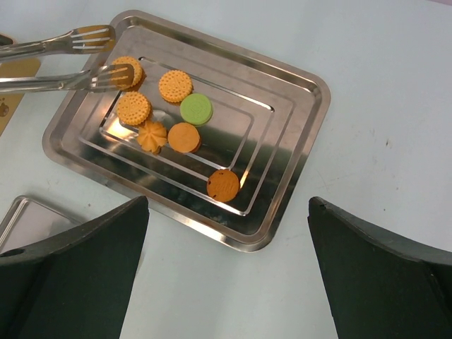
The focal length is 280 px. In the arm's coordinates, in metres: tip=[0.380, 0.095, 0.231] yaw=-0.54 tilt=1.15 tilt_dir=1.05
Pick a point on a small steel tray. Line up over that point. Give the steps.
Small steel tray: pixel (270, 105)
Where the gripper would land: (237, 228)
Offset right in the image ≈ 0.048 m
Offset up in the image ≈ 0.167 m
Image right, in the arm's axes = (cos(yaw), sin(yaw)) = (cos(-0.54), sin(-0.54)) = (0.858, -0.514)
Image up, in the arm's axes = (-sin(yaw), cos(yaw)) = (0.514, 0.858)
Move = offset right × image right + offset up × image up = 0.048 × (0.858, -0.514) + 0.167 × (0.514, 0.858) = (0.127, 0.119) m
Goal = tip + move = (0.380, 0.095) + (0.127, 0.119) = (0.507, 0.214) m
Length of the move = √(0.127² + 0.119²) = 0.174 m
Lined up before the move (within 0.02 m)? 0.174 ≥ 0.02, so no
